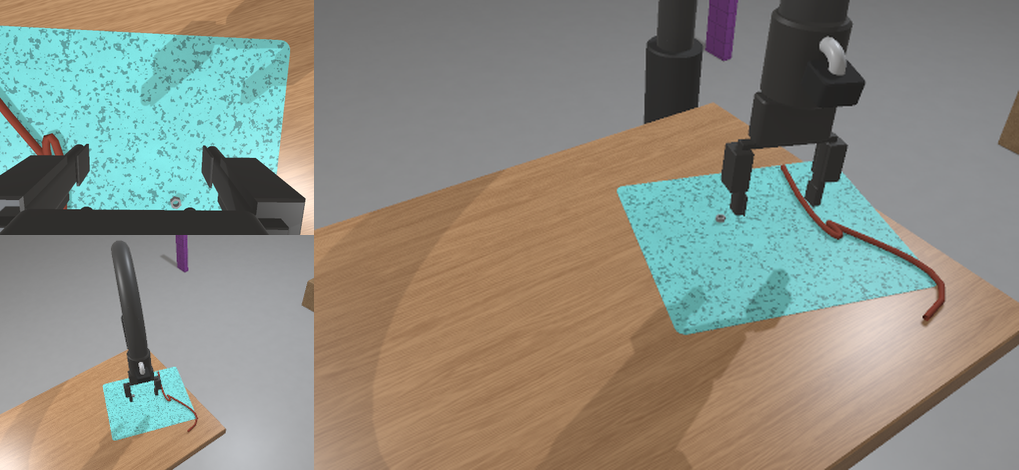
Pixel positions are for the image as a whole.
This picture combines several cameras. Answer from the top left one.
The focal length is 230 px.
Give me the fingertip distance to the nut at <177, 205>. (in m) 0.091
